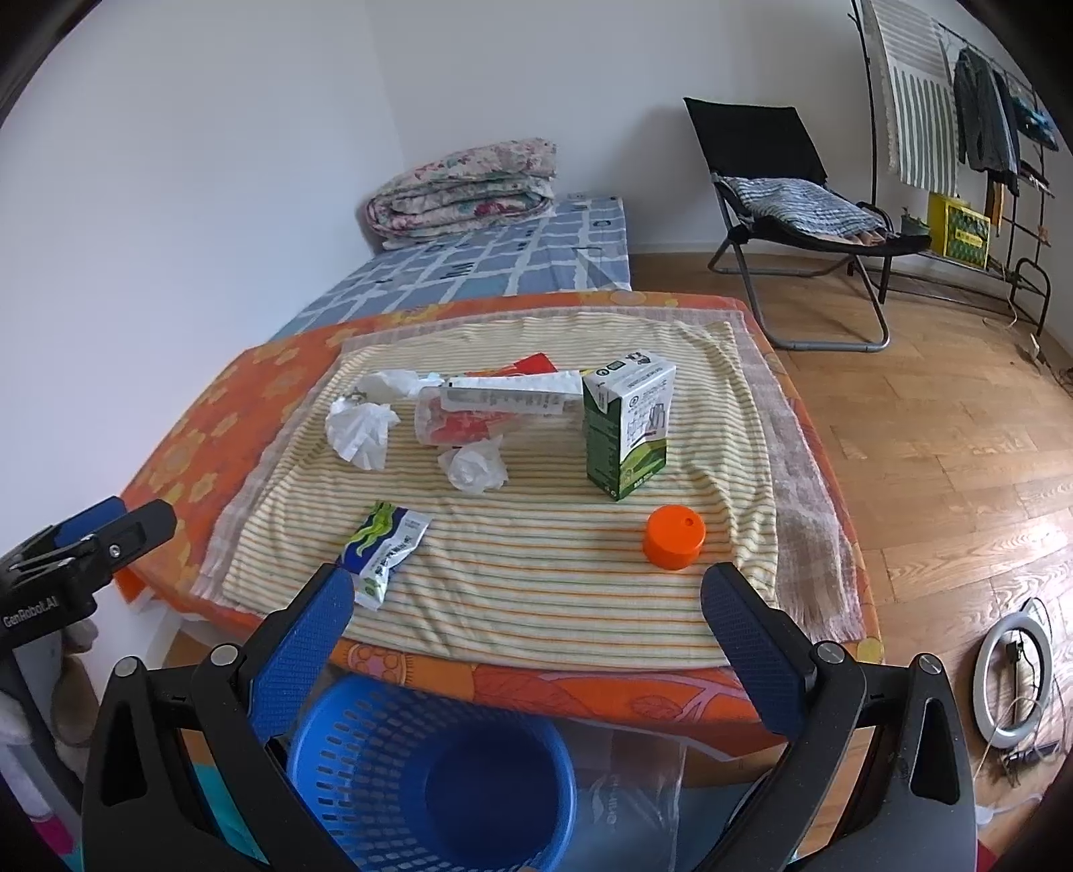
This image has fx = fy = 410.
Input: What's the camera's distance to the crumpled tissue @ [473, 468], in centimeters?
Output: About 35 centimeters from the camera.
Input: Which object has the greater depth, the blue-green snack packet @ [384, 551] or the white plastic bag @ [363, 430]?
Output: The white plastic bag is the more distant one.
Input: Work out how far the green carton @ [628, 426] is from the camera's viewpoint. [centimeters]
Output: Its depth is about 29 centimeters.
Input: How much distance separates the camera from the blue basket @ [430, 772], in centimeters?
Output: Somewhere near 41 centimeters.
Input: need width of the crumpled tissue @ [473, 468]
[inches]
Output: Looks like 2 inches.
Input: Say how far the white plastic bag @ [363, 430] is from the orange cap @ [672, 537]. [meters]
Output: About 0.29 meters apart.
